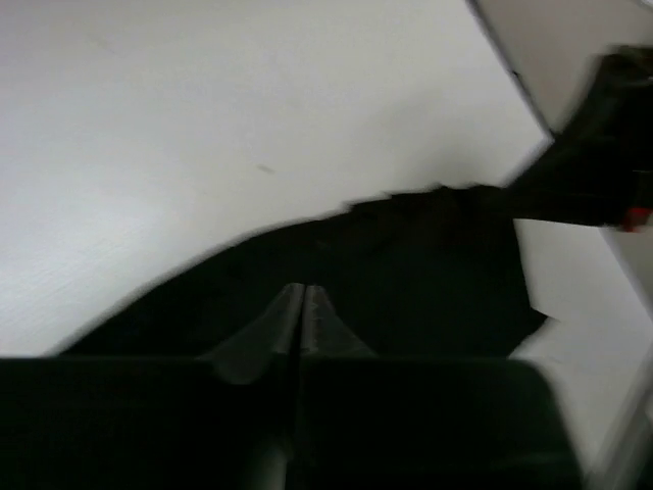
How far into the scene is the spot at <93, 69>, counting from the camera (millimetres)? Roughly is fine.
298 millimetres.

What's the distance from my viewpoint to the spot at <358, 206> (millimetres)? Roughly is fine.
378 millimetres.

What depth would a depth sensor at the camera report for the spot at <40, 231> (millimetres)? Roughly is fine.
264 millimetres.

